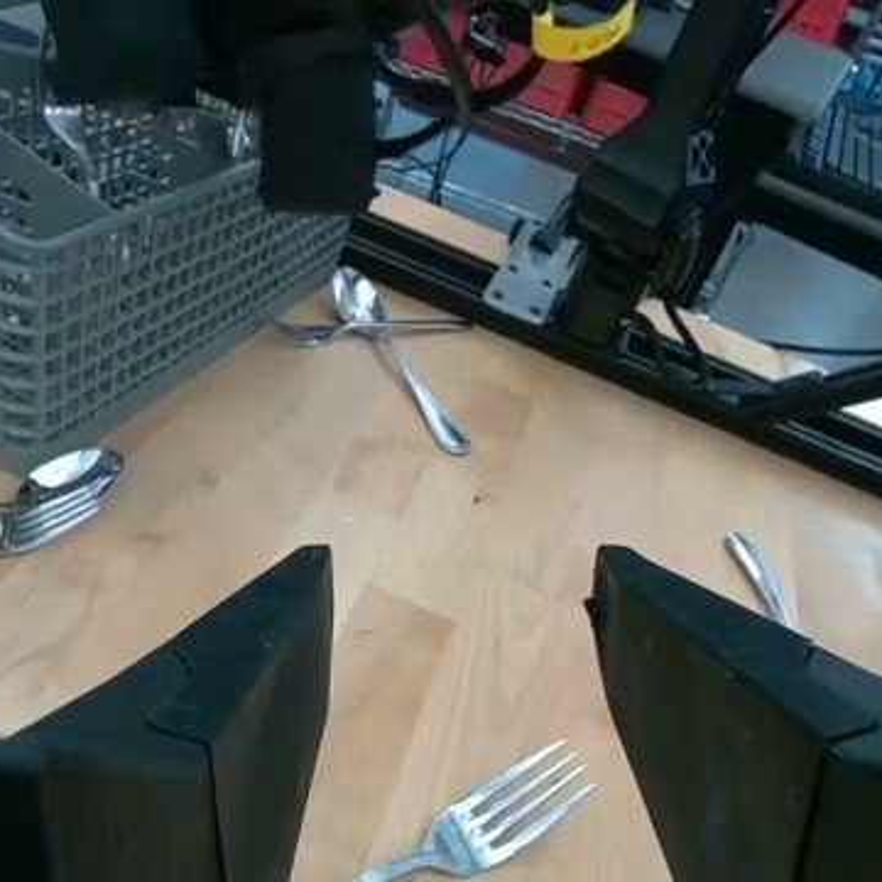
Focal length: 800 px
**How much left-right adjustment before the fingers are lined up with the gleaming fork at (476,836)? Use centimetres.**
2.0 centimetres to the right

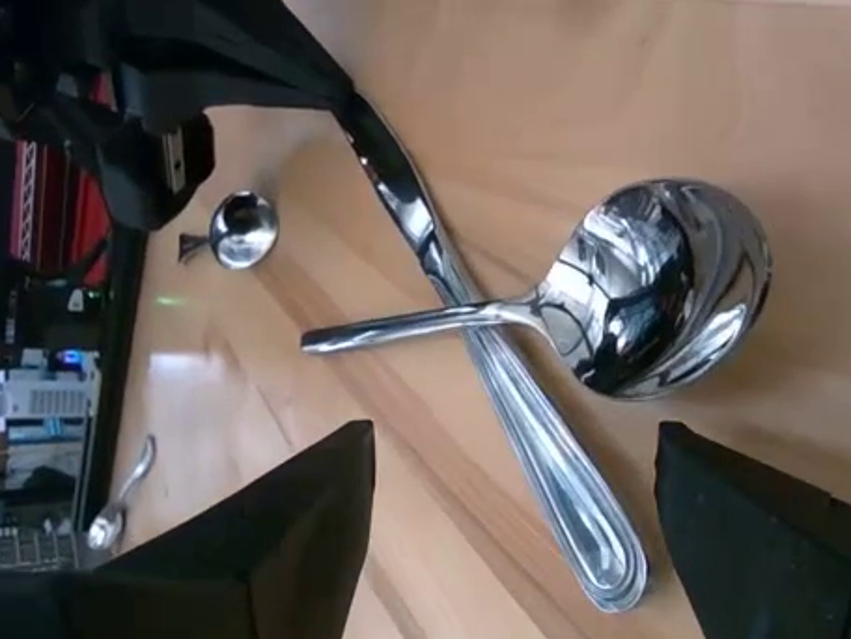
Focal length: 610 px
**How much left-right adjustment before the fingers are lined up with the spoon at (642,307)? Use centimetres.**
1.7 centimetres to the right

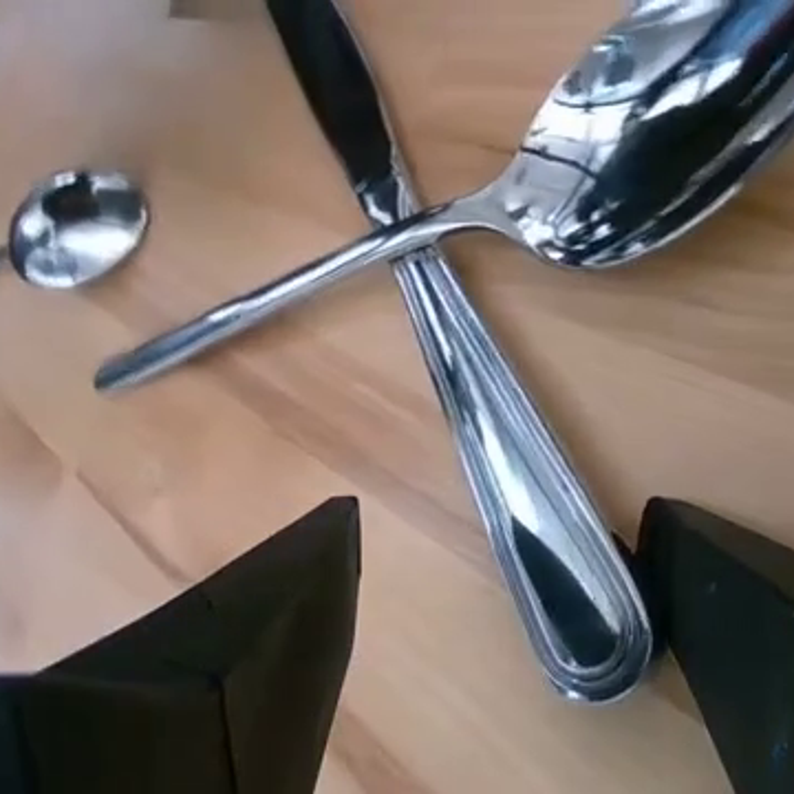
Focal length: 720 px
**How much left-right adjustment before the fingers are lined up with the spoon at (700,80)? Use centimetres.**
2.0 centimetres to the right

